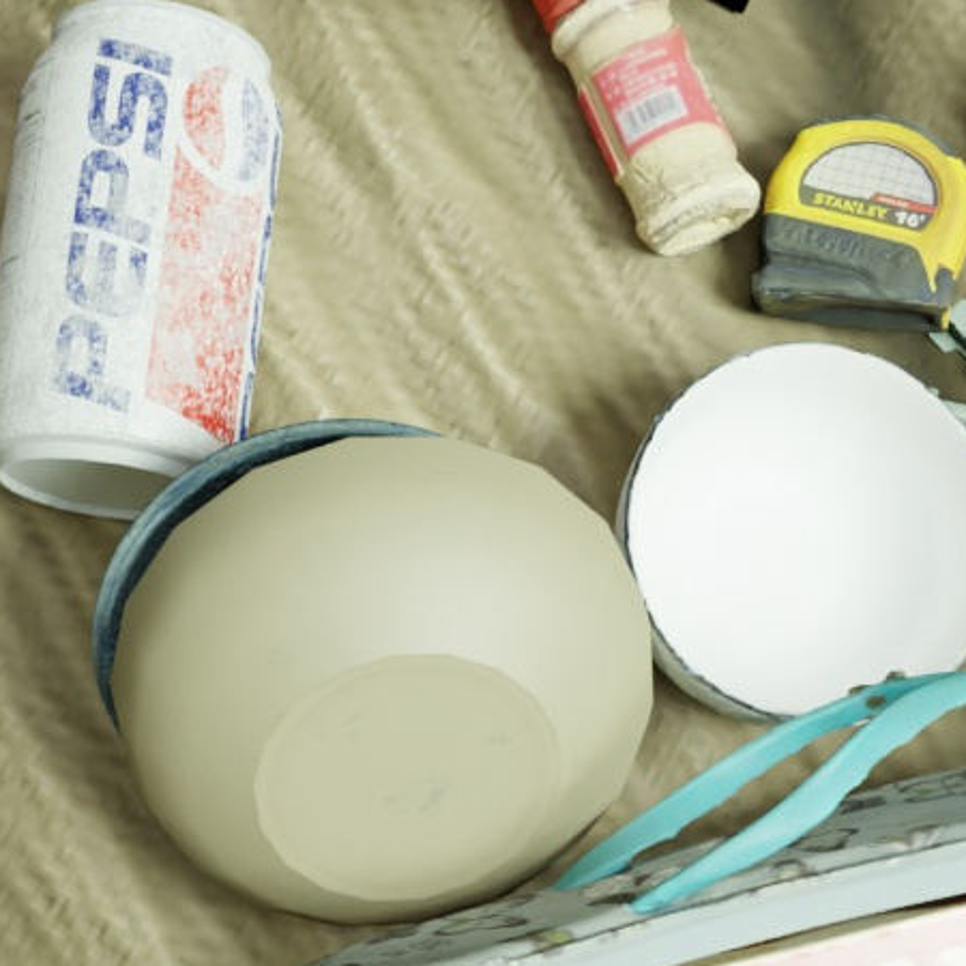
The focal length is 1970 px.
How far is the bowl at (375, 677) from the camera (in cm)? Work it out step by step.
Edges: (98, 677), (651, 677)
Physical size ≈ 15.0 cm
Size in the image = 651 - 98 = 553 px
Distance from the camera = focal length * physical size / size in the image = 1970 * 15.0 / 553 = 53.4 cm
